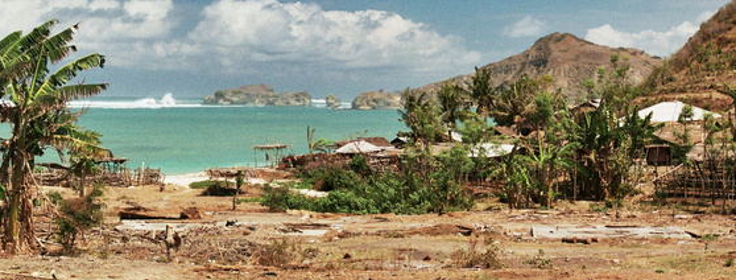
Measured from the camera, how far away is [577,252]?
19.1 m

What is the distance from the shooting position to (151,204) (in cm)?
3046

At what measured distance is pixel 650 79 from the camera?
2223 inches

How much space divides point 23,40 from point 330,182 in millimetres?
17760

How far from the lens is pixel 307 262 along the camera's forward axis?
18.0m

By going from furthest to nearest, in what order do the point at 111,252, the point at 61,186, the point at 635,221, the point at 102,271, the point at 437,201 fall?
the point at 61,186 → the point at 437,201 → the point at 635,221 → the point at 111,252 → the point at 102,271

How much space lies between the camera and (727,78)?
5558 centimetres

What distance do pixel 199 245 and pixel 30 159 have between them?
3.82 metres

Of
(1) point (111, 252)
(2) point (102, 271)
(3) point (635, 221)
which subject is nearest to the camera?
(2) point (102, 271)

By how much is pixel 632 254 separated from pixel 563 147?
980 centimetres

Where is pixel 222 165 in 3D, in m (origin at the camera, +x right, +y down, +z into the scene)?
(-9.29, 1.62, 58.03)

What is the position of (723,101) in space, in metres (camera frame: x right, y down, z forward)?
(19.23, -2.13, 50.96)

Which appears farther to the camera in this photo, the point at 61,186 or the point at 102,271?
the point at 61,186

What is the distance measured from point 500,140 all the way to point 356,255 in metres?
14.7

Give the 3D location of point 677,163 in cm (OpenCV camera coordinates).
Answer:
(935, 69, 2846)

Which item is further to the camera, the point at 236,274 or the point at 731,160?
the point at 731,160

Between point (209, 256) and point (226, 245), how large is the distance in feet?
3.19

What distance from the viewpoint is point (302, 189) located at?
34.4 meters

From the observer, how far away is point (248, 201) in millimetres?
31713

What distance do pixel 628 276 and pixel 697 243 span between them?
5.31m

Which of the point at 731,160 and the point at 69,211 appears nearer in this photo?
the point at 69,211

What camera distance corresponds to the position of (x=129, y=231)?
20.2 m

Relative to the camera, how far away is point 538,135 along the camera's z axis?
31139 mm
